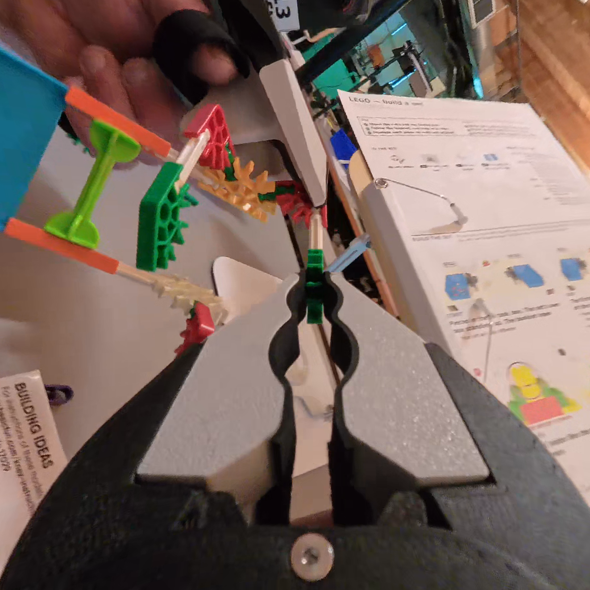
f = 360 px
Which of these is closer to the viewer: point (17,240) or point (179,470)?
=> point (179,470)
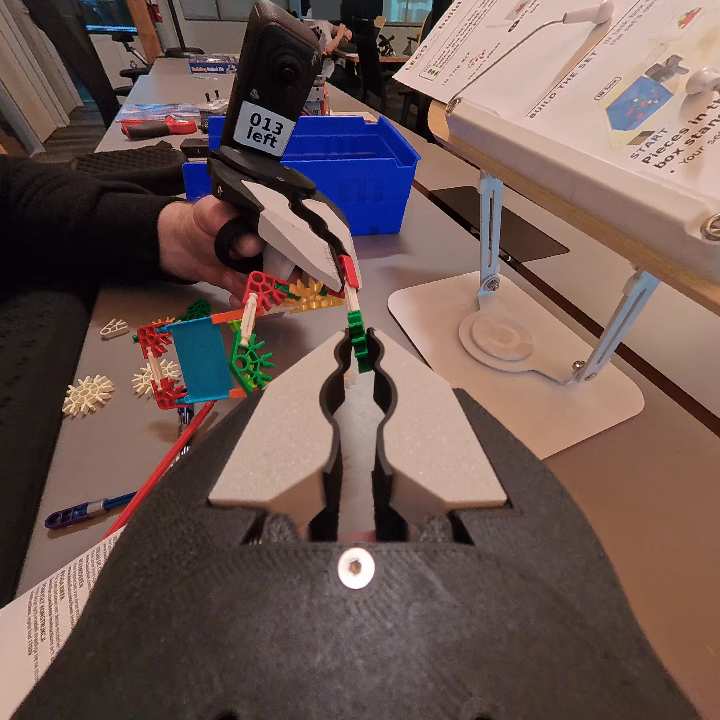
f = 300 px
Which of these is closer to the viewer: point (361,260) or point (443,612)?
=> point (443,612)
